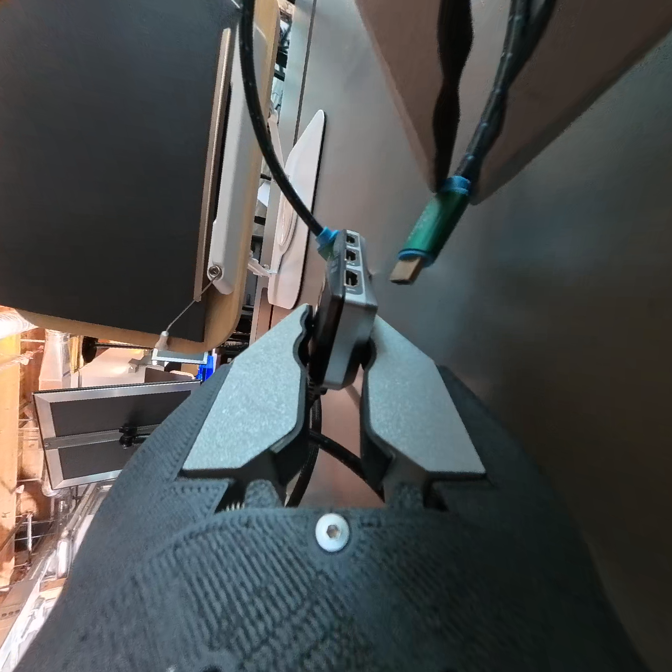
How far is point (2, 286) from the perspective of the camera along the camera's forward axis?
0.908 ft

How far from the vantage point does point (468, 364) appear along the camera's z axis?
0.381 feet

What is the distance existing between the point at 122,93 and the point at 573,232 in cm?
34.5

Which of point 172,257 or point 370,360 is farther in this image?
point 172,257

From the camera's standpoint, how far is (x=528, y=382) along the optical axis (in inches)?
3.72

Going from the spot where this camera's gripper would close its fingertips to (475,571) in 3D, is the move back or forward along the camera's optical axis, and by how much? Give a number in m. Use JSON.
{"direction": "back", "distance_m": 0.107}

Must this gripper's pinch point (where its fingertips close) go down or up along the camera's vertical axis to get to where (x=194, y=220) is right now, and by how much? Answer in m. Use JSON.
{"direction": "up", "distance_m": 0.083}

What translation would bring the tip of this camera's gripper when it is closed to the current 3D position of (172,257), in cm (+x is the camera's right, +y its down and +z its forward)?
(-14.1, -5.3, 9.2)

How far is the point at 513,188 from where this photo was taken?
10.6 cm

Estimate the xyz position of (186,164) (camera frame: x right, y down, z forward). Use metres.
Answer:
(-0.126, -0.144, 0.236)

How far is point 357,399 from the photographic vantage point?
0.191m

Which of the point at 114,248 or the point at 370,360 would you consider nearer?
the point at 370,360

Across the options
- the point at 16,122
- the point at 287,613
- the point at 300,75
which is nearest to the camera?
the point at 287,613

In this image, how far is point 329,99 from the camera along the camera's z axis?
302 millimetres

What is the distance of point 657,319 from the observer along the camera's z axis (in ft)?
0.227

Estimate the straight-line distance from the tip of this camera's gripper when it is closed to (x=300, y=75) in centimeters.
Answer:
47.4

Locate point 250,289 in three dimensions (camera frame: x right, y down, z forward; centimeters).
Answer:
(-51.1, -27.6, 169.1)

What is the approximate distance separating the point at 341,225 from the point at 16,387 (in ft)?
19.619

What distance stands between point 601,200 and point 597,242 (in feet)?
0.041

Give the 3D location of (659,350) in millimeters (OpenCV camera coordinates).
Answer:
(79, 3, 68)

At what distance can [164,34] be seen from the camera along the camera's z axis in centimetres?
23.1

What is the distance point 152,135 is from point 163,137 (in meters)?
0.010

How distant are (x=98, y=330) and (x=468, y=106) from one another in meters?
0.327

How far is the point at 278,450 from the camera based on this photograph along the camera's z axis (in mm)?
68

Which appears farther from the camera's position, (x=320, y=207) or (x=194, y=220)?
(x=320, y=207)

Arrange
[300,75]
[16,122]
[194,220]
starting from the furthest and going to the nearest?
1. [300,75]
2. [16,122]
3. [194,220]
